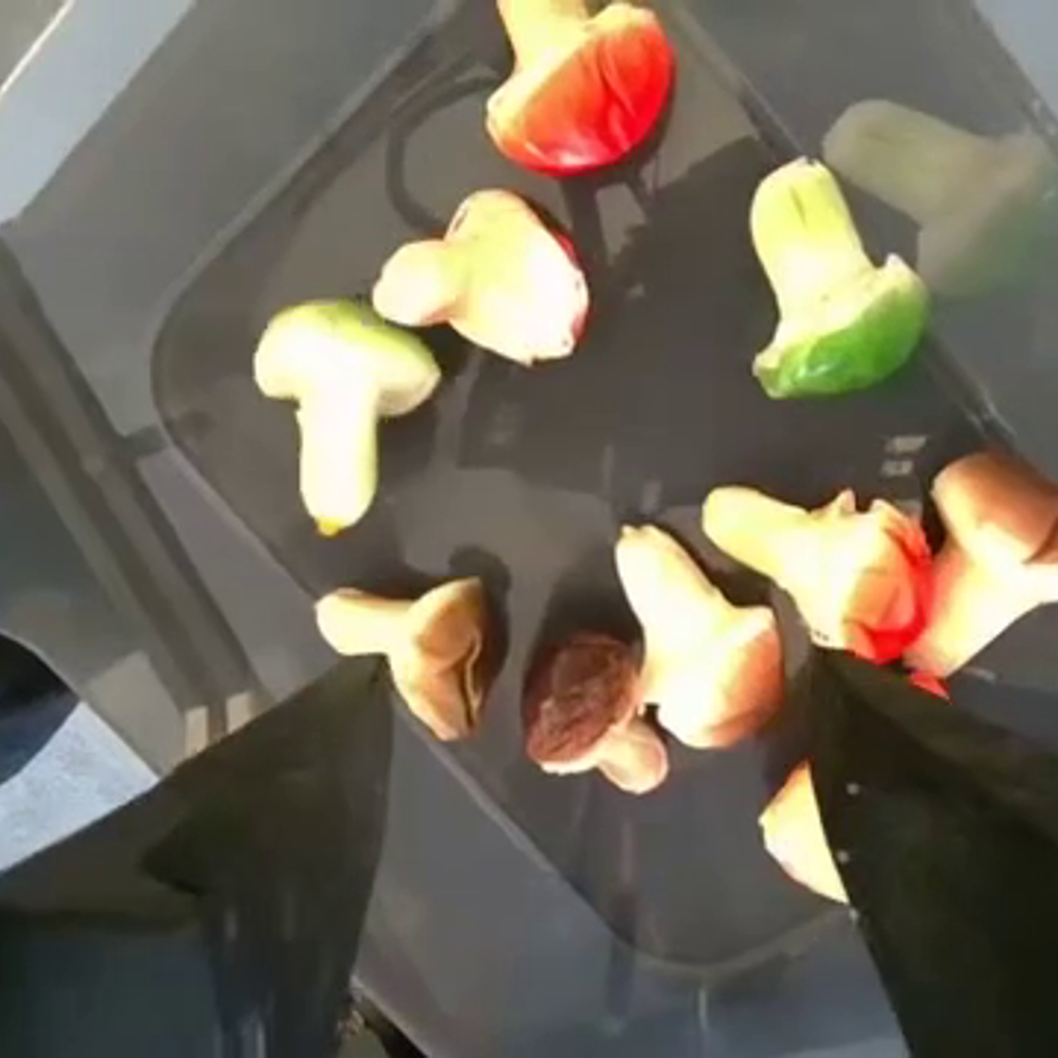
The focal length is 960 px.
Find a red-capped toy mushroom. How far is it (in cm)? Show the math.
Position in the image: (574, 107)
Endpoints: (508, 84), (666, 94)
Span in the image = √((666 - 508)² + (94 - 84)²) = 158 px
True span ≈ 2.5 cm
Distance from the camera = focal length · true span / span in the image = 960 · 2.5 / 158 = 15.2 cm
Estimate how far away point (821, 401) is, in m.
0.17
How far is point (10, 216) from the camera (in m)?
0.19
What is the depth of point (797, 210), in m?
0.15
